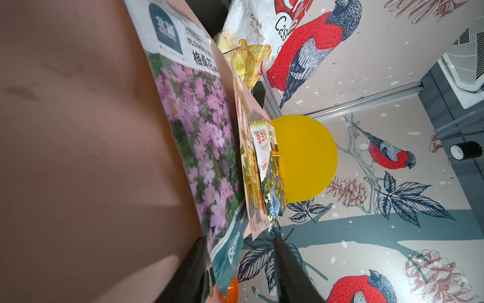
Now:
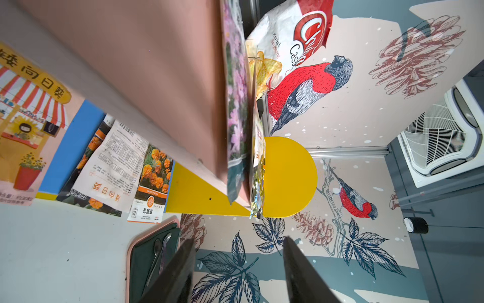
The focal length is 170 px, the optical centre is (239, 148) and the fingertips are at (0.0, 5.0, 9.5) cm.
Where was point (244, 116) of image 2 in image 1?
[230, 163]
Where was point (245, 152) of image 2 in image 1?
[239, 203]
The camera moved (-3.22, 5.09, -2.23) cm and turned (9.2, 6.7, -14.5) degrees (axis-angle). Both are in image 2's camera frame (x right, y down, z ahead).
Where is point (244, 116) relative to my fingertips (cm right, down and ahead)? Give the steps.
Same point in image 1: (230, 163)
Lens distortion: small
Without the rotation = (230, 163) rotated by (-9.2, -6.7, 14.5) degrees = (202, 186)
Parallax in y = 186 - 116 = 70 px
Pixels from centre = 186 - 148 = 38 px
Depth = (focal length * move down - pixels from centre * move ahead) / parallax = (170 * 5.09 - 38 * (-2.23)) / 70 = (865.3 - (-84.74)) / 70 = 950.04 / 70 = 13.6 cm
Right of the camera ~ 0.4 cm
Down from the camera ~ -2.4 cm
Offset = (right, down, depth) - fingertips = (0.4, -2.4, 13.6) - (0.0, 5.0, 9.5) = (0.4, -7.4, 4.1) cm
Is that point where the fingertips would close? no
